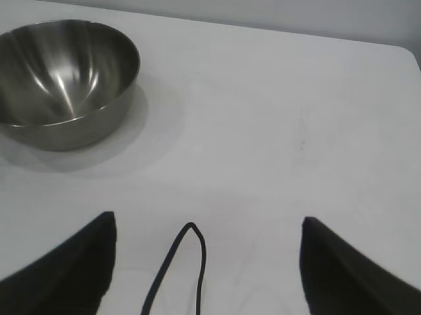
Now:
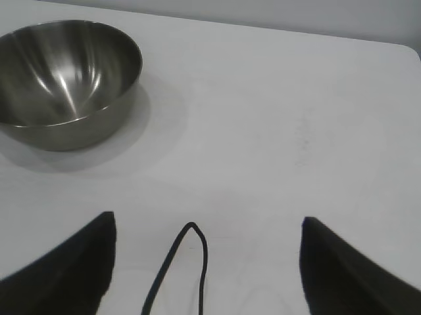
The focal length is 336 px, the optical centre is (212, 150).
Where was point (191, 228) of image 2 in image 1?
[191, 228]
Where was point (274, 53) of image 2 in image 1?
[272, 54]
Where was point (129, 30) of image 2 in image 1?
[126, 30]
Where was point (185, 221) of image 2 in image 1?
[184, 221]
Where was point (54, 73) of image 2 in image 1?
[51, 73]
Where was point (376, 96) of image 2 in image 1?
[373, 97]
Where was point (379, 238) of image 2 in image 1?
[376, 238]
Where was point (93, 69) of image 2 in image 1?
[90, 69]
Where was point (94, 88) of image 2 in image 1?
[91, 88]
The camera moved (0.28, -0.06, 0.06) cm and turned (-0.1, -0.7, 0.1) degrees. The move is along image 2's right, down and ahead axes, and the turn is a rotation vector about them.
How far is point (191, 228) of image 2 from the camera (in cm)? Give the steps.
Same point in image 1: (191, 228)
Lens distortion: small
Corrected for the turn = (191, 228) rotated by (0.1, 0.7, -0.1) degrees = (195, 227)
Shift in x = 195 - 191 = 4 px, too small to triangulate
Estimated depth ≈ 35.9 cm
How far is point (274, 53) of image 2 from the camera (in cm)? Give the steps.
Same point in image 1: (272, 54)
Lens distortion: small
Corrected for the turn = (272, 54) rotated by (0.1, 0.7, -0.1) degrees = (276, 53)
Shift in x = 276 - 274 = 2 px, too small to triangulate
Estimated depth ≈ 61.0 cm
